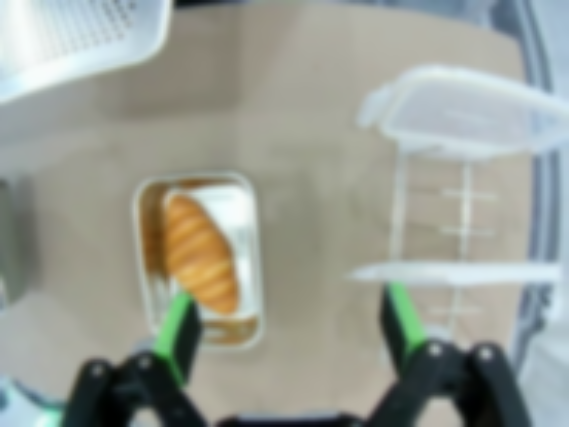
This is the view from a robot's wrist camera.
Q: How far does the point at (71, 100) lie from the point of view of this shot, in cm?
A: 35.4 cm
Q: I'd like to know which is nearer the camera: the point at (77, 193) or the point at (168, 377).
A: the point at (168, 377)
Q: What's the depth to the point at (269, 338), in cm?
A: 38.1 cm
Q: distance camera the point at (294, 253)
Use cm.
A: 36.9 cm
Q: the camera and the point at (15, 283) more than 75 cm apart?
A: no
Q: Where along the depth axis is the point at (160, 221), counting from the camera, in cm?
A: 35.2 cm
